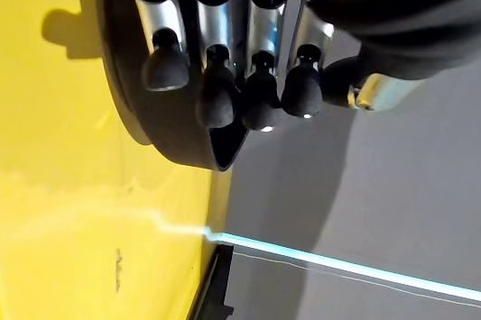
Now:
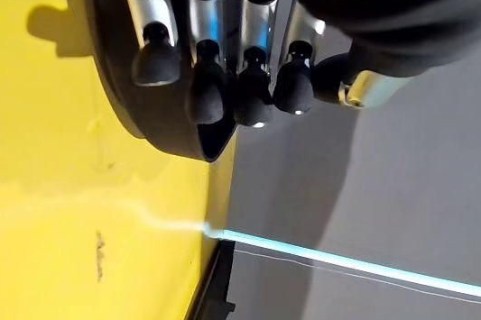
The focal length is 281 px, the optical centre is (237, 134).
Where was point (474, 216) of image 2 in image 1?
[461, 221]
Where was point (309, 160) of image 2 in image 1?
[304, 165]
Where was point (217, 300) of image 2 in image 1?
[216, 304]
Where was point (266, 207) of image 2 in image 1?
[263, 211]
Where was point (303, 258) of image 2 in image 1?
[298, 260]
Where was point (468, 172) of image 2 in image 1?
[457, 179]
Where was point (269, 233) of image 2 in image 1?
[265, 235]
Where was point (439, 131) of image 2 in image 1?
[429, 139]
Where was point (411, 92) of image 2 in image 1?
[403, 102]
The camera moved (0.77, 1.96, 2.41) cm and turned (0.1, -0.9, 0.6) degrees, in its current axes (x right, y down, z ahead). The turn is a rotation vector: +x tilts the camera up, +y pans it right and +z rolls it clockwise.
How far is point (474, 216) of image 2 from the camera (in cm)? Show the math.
Match in image 1: (461, 221)
Lens distortion: small
With the camera's turn undone = (461, 221) rotated by (-0.1, 0.9, -0.6) degrees = (469, 220)
Parallax in x = 469 − 474 = -5 px, too small to triangulate
Depth ≈ 79.4 cm
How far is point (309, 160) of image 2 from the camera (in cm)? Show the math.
Match in image 1: (304, 165)
Lens distortion: small
With the camera's turn undone = (304, 165) rotated by (-0.1, 0.9, -0.6) degrees = (309, 165)
Parallax in y = 165 − 160 = 5 px, too small to triangulate
Depth ≈ 84.6 cm
